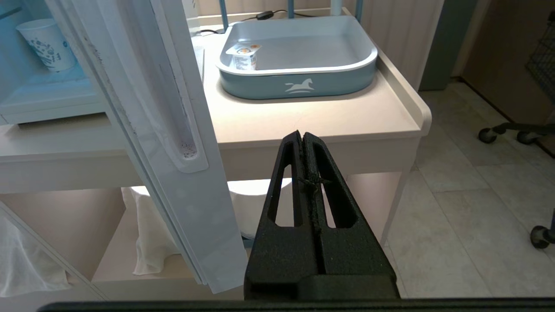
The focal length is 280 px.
dist the orange-marked lid located at [244, 56] to the blue-grey tray located at [299, 82], in inches? Answer: Straight line: 5 inches.
Say the depth of the blue-grey tray located at [299, 82]. Report lengths in inches. Answer: I'd say 21 inches.
Is the orange-marked lid located at [244, 56] nearer than 10 inches to the camera or not? Answer yes or no. Answer: no
Range to the point at [462, 86], in inches? Answer: Maybe 83 inches.
